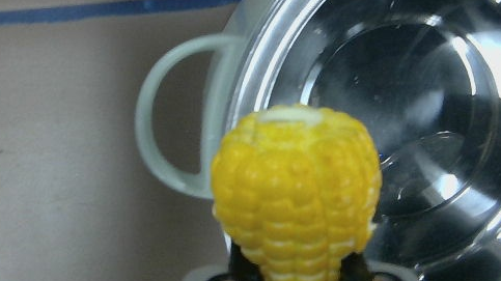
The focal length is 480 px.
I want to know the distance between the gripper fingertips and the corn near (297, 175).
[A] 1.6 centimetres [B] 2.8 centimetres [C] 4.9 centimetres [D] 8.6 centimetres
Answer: C
